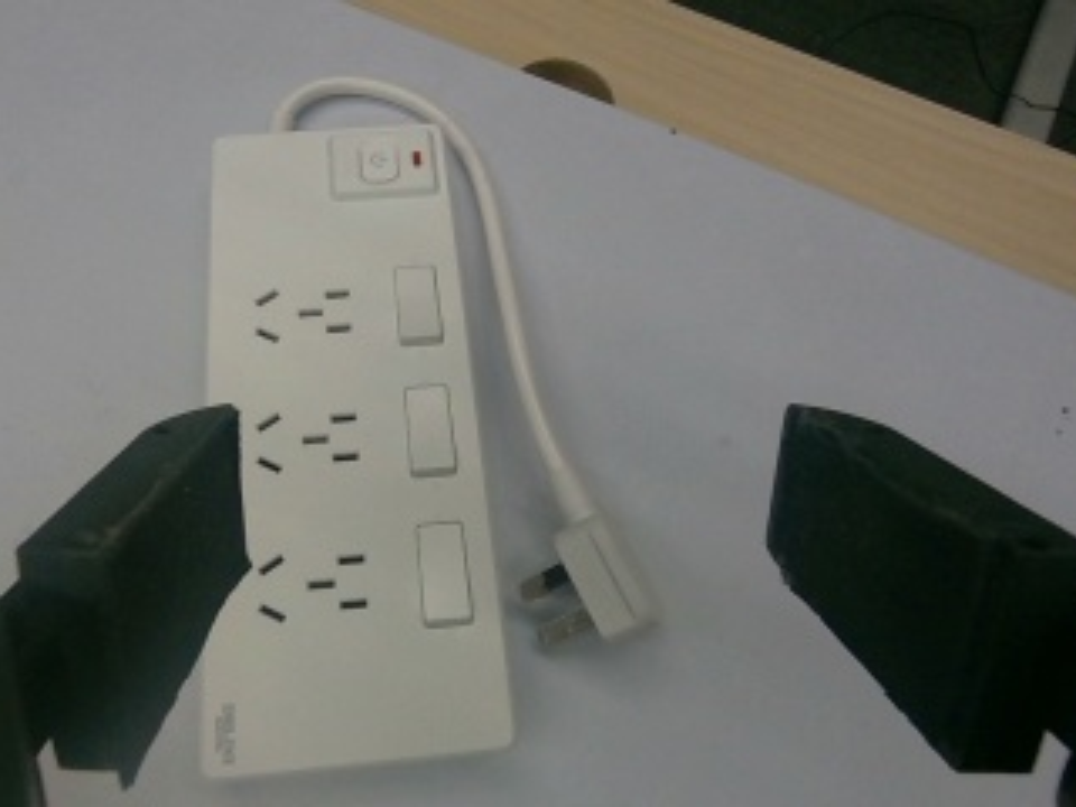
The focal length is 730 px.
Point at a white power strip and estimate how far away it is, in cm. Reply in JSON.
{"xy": [354, 660], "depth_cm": 20.4}
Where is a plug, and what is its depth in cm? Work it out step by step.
Pixel: (596, 569)
Edge pixels: (555, 537), (606, 639)
Size in the image = √((606 - 555)² + (639 - 537)²) = 114 px
True size ≈ 3.1 cm
Distance = focal length × true size / size in the image = 730 × 3.1 / 114 = 19.9 cm
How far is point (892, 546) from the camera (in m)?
0.078
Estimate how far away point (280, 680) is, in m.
0.202
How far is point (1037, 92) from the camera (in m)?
1.111
